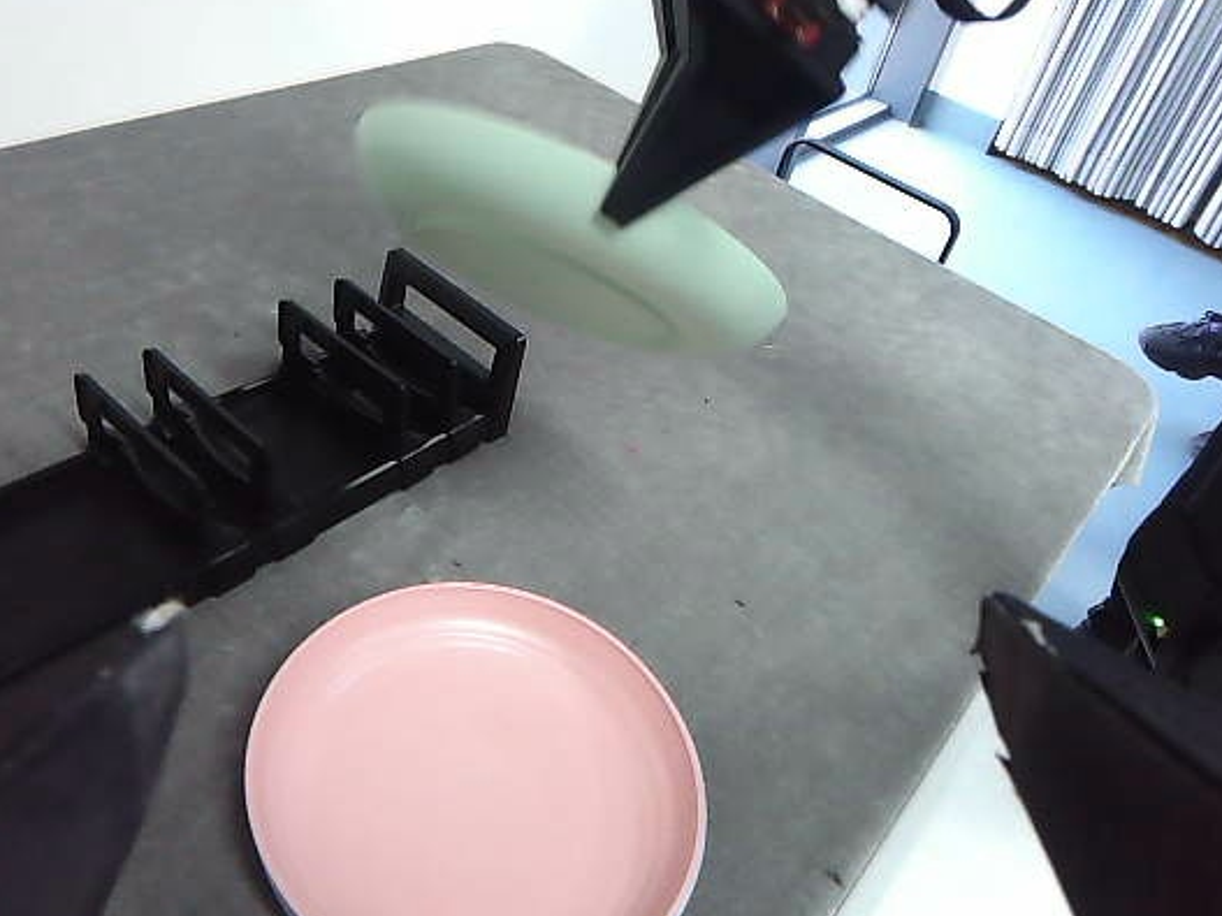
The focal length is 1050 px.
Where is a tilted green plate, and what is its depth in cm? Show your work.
Position in the image: (569, 228)
Edges: (356, 152), (780, 322)
Apparent size = sqrt((780 - 356)^2 + (322 - 152)^2) = 457 px
True size: about 19.3 cm
Distance from the camera = focal length * true size / apparent size = 1050 * 19.3 / 457 = 44.3 cm
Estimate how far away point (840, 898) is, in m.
0.489
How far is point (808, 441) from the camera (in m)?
0.757
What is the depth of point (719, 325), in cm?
44.2
